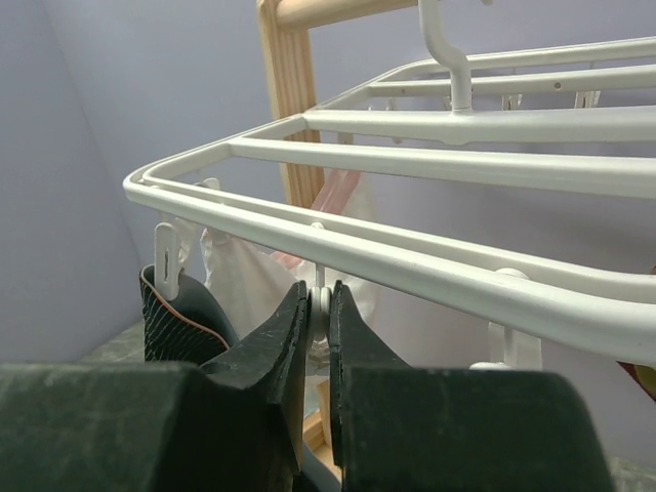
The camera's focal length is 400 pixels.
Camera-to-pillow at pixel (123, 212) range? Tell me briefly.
I can't see the pillow here.

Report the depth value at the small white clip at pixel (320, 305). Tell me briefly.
That's 126 millimeters.

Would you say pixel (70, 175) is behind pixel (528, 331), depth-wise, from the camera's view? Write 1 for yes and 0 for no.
1

